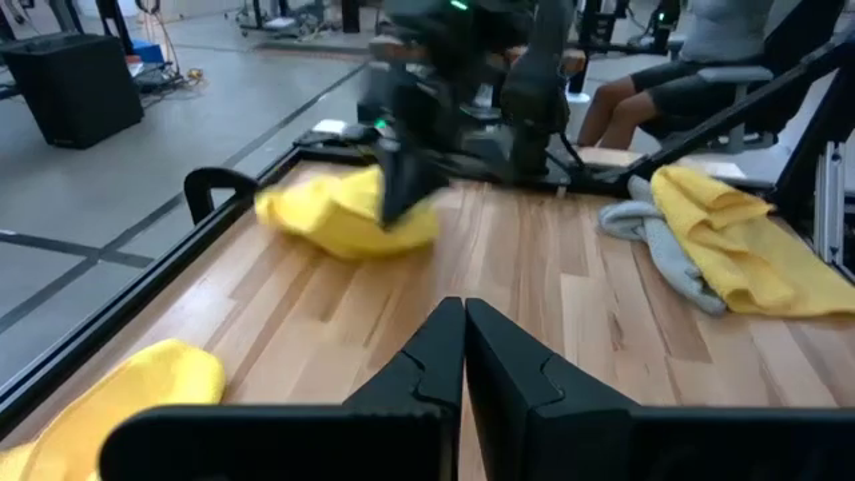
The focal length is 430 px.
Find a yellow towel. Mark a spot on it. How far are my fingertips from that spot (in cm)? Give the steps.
Where the fingertips would meet: at (470, 320), depth ~ 11.0 cm
Yellow towel: at (764, 271), depth ~ 46.6 cm
Forward = object depth - fingertip depth = 46.6 - 11.0 = 35.6 cm
Right of the fingertips ~ 35.3 cm
Down from the fingertips ~ 1.1 cm
Total distance = sqrt(forward**2 + right**2 + down**2) = sqrt(35.6**2 + 35.3**2 + 1.1**2) = 50.1 cm
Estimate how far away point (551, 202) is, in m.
0.618
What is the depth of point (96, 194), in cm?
215.9
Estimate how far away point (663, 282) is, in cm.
48.0
